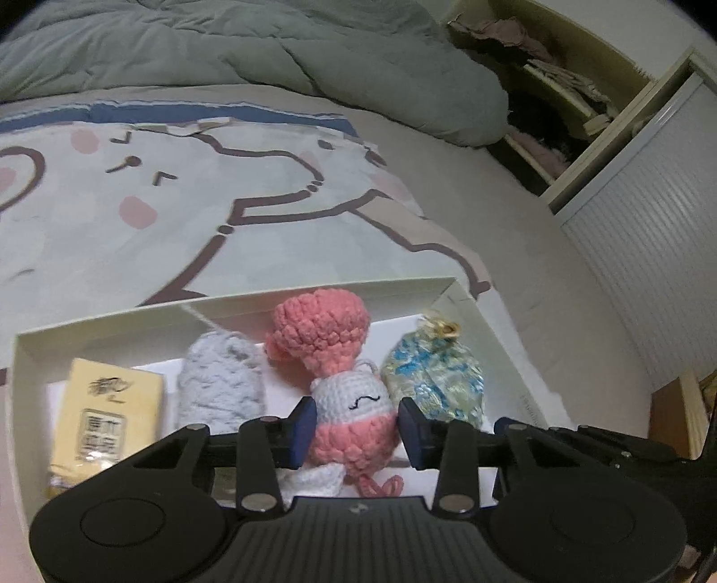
**Question:** will need to grip the crocheted doll at pixel (322,328), how wide is it
[centimeters] Return JSON.
**Answer:** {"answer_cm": 5.0}

**Question:** Compare the cartoon-print blanket at pixel (115,215) with the white box at pixel (148,335): which one is closer to the camera? Return JSON.
**Answer:** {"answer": "white box"}

**Question:** What's the camera depth reading for the crocheted doll at pixel (322,328)? [centimeters] Return JSON.
**Answer:** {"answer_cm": 17.0}

